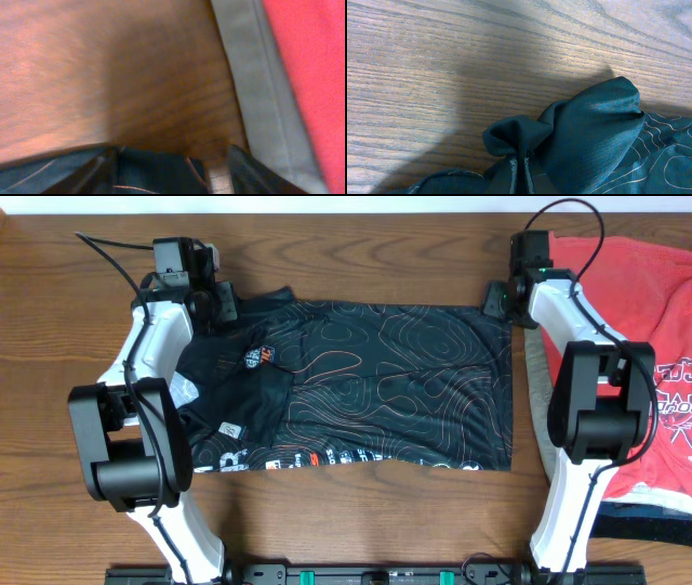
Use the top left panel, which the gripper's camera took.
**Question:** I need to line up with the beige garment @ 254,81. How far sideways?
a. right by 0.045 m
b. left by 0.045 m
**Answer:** a

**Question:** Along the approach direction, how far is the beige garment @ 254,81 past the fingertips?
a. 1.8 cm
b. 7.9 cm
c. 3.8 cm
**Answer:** a

